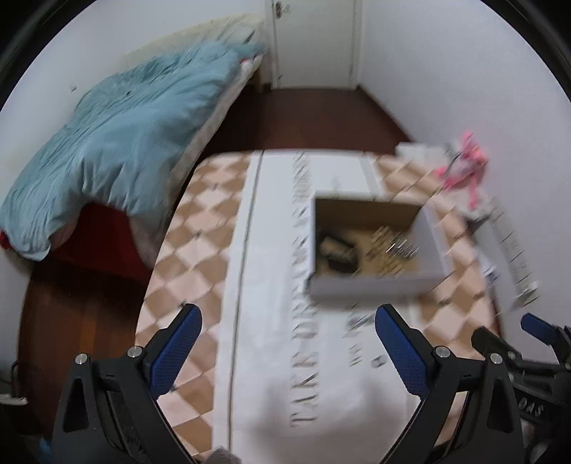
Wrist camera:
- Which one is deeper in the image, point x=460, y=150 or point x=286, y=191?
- Point x=460, y=150.
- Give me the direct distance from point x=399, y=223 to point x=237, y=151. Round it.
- About 117 centimeters.
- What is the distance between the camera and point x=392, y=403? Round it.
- About 19 centimeters.
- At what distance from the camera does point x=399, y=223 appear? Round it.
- About 32 centimeters.
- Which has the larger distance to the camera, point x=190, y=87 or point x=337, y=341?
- Point x=190, y=87.
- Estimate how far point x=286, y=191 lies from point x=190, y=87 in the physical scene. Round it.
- About 55 centimeters.
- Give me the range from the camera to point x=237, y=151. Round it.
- About 124 centimeters.
